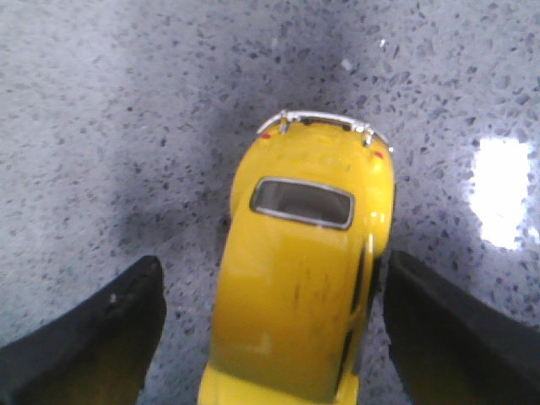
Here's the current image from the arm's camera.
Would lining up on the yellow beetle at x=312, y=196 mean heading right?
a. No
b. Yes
b
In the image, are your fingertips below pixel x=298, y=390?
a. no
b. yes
a
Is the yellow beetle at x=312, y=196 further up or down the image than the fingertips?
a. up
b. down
a
